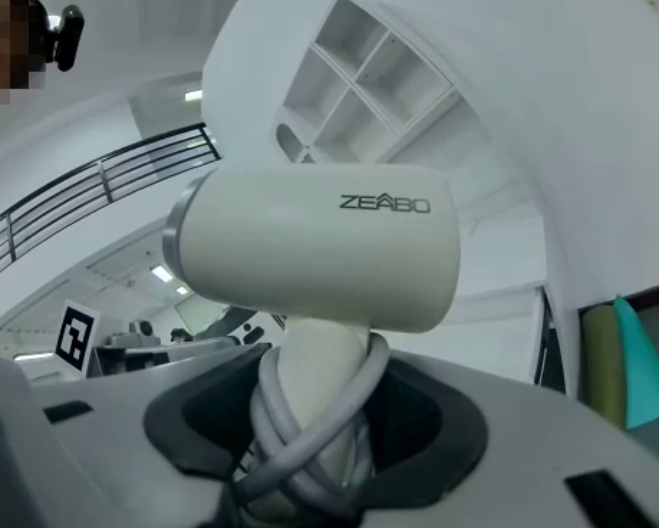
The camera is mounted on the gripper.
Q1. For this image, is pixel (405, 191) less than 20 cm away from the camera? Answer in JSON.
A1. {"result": true}

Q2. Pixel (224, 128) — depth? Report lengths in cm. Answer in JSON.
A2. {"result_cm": 218.4}

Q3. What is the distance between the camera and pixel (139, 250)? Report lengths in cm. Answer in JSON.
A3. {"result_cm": 248.0}

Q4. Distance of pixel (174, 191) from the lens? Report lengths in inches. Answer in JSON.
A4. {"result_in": 83.9}

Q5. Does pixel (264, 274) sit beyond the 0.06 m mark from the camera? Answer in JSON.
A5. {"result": true}

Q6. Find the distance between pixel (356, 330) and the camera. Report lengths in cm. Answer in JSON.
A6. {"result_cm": 9.1}

